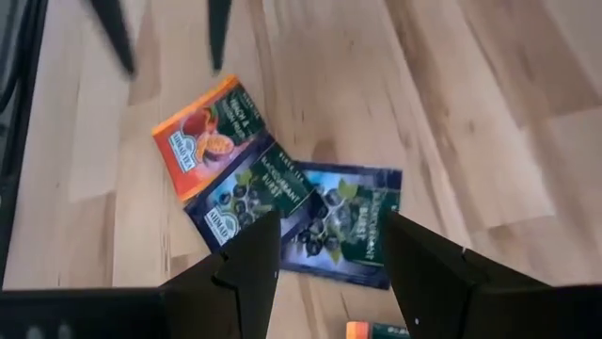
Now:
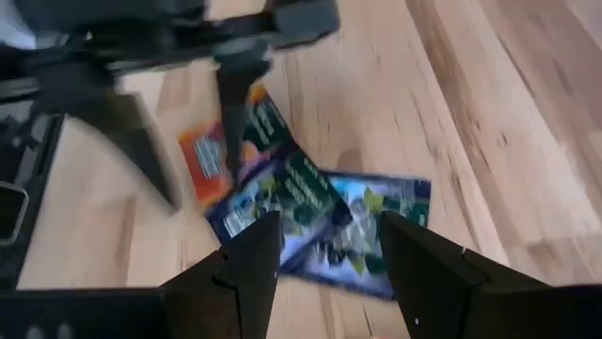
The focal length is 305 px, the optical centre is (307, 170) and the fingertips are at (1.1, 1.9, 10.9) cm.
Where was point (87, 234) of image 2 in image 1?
[67, 232]
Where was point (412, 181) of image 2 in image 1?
[384, 171]
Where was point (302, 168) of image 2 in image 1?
[278, 161]
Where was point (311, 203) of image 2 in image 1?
[287, 196]
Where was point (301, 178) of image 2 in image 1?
[277, 171]
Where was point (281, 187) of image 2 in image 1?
[258, 181]
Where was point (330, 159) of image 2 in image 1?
[305, 150]
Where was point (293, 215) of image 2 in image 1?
[271, 208]
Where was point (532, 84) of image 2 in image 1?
[498, 69]
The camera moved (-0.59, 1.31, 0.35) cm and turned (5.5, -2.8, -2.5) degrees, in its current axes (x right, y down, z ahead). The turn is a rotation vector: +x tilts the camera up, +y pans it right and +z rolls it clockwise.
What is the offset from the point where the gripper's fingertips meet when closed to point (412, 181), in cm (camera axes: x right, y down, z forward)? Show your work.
Match in image 1: (384, 171)
Lens distortion: small
With the camera's turn undone = (384, 171) rotated by (-5.5, 2.8, 2.5) degrees = (400, 204)
Parallax in y = 204 - 181 = 23 px
Pixels from centre = 204 - 170 = 34 px
Depth = (focal length * move down - pixels from centre * move ahead) / parallax = (305 * 1.31 - 34 * 0.35) / 23 = (399.55 - 11.9) / 23 = 387.65 / 23 = 16.9 cm
Right of the camera = (x - centre x) * depth / focal length = (412 - 307) * 16.9 / 305 = 5.8 cm
Down from the camera = (y - centre y) * depth / focal length = (181 - 170) * 16.9 / 305 = 0.6 cm
Offset = (right, down, depth) - fingertips = (5.8, 0.6, 16.9) - (1.1, 1.9, 10.9) = (4.7, -1.3, 6.0) cm
Would the fingertips close on that exact spot? no
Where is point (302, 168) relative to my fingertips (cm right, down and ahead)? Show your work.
Match in image 1: (278, 161)
Lens distortion: small
With the camera's turn undone = (278, 161) rotated by (-5.5, 2.8, 2.5) degrees = (293, 189)
Parallax in y = 189 - 168 = 21 px
Pixels from centre = 189 - 170 = 19 px
Depth = (focal length * move down - pixels from centre * move ahead) / parallax = (305 * 1.31 - 19 * 0.35) / 21 = (399.55 - 6.65) / 21 = 392.9 / 21 = 18.7 cm
Right of the camera = (x - centre x) * depth / focal length = (302 - 307) * 18.7 / 305 = -0.3 cm
Down from the camera = (y - centre y) * depth / focal length = (168 - 170) * 18.7 / 305 = -0.1 cm
Offset = (right, down, depth) - fingertips = (-0.3, -0.1, 18.7) - (1.1, 1.9, 10.9) = (-1.4, -2.0, 7.8) cm
Would the fingertips close on that exact spot? no
